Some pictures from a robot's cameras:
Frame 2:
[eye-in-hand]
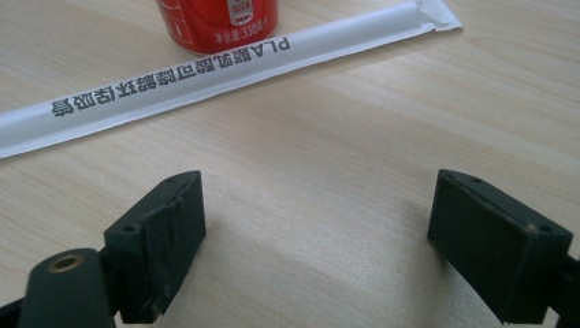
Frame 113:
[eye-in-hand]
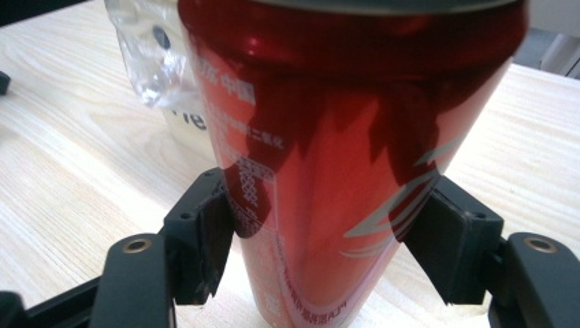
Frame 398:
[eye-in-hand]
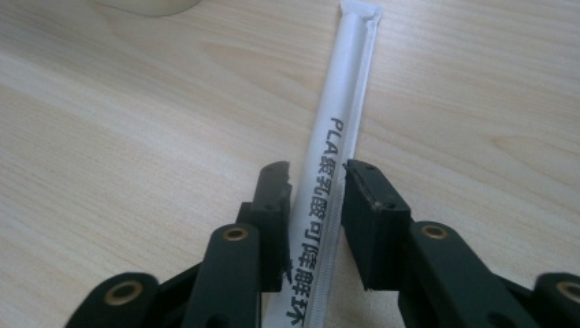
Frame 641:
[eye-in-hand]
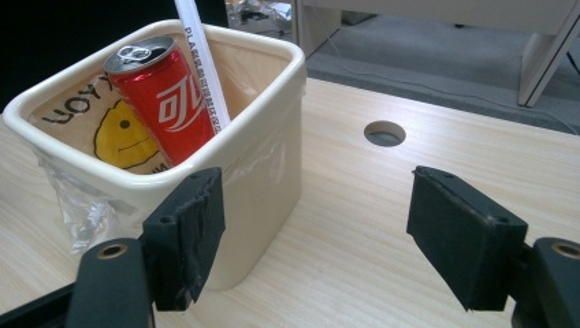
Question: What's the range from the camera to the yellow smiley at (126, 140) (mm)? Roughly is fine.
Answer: 271 millimetres

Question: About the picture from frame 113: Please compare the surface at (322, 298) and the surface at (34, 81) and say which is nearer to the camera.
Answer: the surface at (322, 298)

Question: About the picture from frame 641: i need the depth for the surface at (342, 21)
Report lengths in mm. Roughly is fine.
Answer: 2117 millimetres

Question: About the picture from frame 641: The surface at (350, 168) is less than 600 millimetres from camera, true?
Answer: yes

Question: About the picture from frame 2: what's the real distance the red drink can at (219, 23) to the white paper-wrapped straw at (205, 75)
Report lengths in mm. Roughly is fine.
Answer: 23 millimetres

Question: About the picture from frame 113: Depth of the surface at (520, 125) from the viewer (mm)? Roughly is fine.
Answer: 288 millimetres

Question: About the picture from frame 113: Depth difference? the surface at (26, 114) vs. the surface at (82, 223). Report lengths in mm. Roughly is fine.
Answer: 81 millimetres

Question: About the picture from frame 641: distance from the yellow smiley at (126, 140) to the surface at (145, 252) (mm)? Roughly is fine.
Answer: 240 millimetres

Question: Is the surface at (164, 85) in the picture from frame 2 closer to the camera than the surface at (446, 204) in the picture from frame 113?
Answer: no

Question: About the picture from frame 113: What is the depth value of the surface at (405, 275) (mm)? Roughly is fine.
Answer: 189 millimetres

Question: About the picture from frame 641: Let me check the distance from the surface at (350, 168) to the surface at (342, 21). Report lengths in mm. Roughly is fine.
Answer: 2086 millimetres

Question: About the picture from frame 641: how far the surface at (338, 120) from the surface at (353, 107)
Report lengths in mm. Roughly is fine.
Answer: 37 millimetres

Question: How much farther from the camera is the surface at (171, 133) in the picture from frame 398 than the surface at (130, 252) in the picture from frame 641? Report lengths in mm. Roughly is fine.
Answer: 72 millimetres

